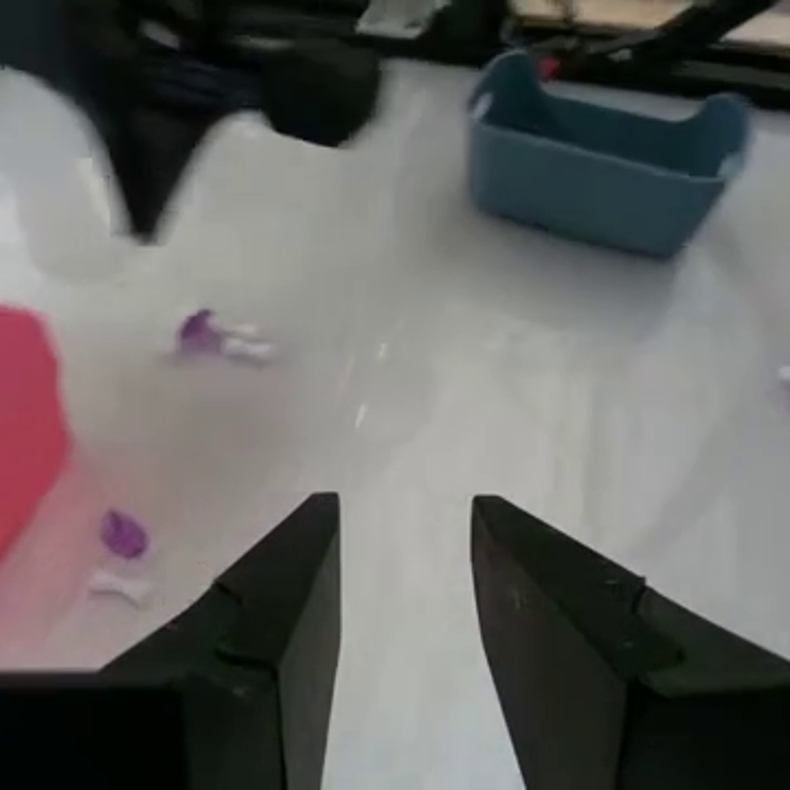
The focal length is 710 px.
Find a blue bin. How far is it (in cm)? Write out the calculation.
Location: (604, 174)
Opposite edges: (471, 130), (726, 183)
Span in pixels = √((726 − 471)² + (183 − 130)²) = 260 px
Physical span ≈ 13.5 cm
Distance from the camera = focal length × physical span / span in pixels = 710 × 13.5 / 260 = 36.9 cm
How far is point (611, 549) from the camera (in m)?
0.293
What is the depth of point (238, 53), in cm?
25.6
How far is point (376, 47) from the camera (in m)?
0.557
